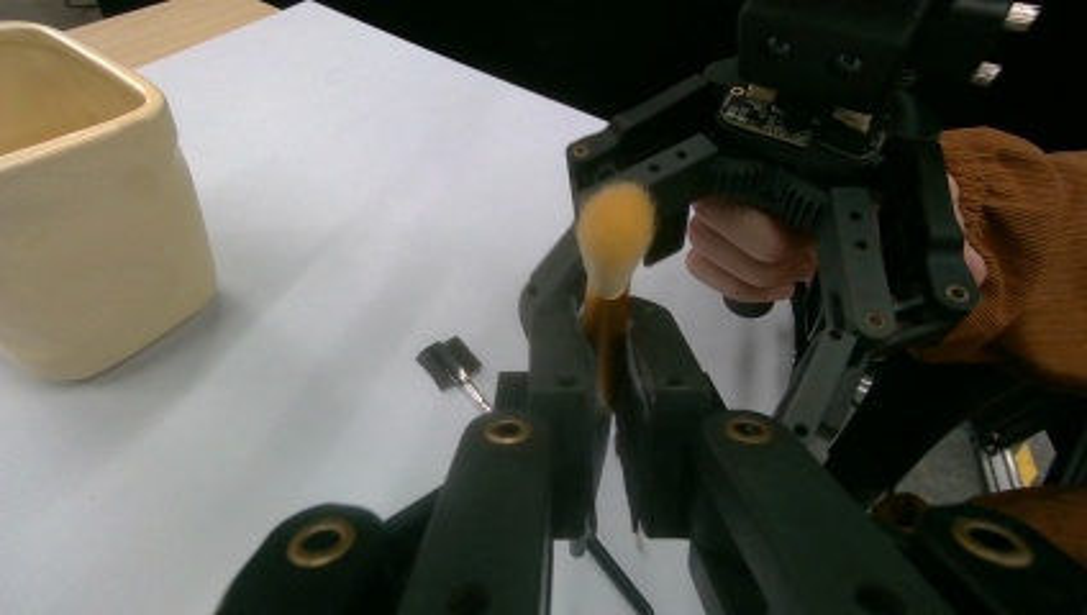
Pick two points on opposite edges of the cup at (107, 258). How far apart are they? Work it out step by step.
Real span ≈ 12.3 cm
Edges: (107, 62), (107, 367)
Apparent span = 367 − 62 = 305 px
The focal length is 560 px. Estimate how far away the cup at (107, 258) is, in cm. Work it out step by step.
Distance = focal length × real span ÷ apparent span = 560 × 12.3 ÷ 305 = 22.6 cm
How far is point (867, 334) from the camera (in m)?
0.133
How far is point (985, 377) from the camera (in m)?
0.399
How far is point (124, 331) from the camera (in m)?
0.233
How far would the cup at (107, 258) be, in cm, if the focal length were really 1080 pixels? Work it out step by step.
Distance = focal length × real span ÷ apparent span = 1080 × 12.3 ÷ 305 = 43.6 cm
